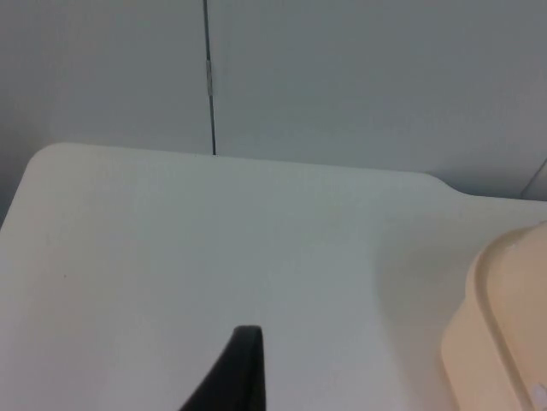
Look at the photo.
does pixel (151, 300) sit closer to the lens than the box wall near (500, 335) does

no

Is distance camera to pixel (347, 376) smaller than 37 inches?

yes

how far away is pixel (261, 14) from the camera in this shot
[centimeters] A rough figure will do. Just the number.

48

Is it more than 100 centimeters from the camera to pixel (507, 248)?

no

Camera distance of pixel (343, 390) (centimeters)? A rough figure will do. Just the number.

49

